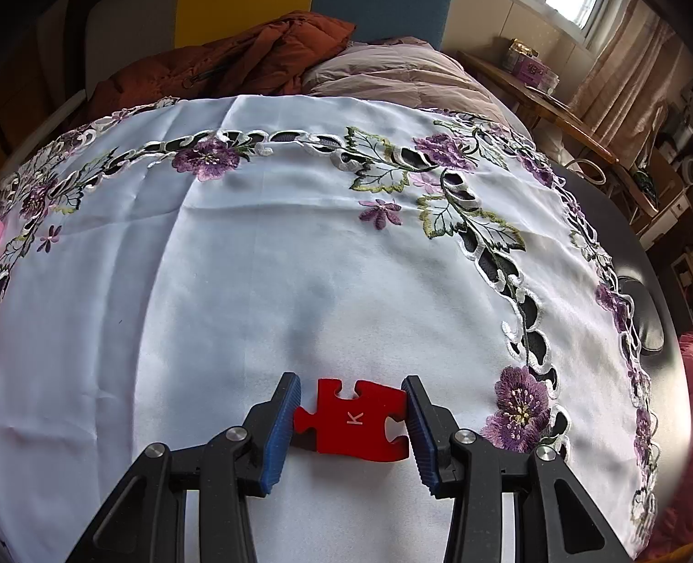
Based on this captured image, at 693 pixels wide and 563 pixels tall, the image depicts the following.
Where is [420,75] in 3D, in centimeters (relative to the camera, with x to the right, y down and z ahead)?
(11.8, -34.2, 35.9)

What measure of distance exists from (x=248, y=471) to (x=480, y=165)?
0.972ft

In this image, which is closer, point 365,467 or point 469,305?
point 365,467

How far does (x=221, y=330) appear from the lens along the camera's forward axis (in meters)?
0.12

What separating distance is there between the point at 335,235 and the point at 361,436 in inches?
4.35

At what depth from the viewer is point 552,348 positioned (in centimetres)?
14.8

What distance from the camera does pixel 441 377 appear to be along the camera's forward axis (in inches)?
5.07

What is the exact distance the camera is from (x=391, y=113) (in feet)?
0.87

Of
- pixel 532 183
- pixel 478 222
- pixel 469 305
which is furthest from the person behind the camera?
pixel 532 183

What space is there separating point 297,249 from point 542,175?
31.9cm

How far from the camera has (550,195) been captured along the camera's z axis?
25.2cm

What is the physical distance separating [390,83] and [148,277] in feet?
1.36

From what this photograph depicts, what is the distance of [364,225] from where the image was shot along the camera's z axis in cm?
17.2

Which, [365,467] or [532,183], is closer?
[365,467]

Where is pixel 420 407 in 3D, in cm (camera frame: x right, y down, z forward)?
(2.6, 4.3, 8.7)

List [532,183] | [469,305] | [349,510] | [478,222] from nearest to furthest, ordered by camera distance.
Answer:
[349,510] → [469,305] → [478,222] → [532,183]

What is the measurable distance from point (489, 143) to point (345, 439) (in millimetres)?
342

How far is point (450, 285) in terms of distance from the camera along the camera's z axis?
0.16 meters

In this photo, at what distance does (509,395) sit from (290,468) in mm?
119

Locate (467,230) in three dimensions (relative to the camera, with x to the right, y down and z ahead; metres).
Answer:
(0.086, -0.038, 0.187)

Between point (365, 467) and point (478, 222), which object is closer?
point (365, 467)

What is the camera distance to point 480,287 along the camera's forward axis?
0.16 m

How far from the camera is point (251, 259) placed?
0.15m
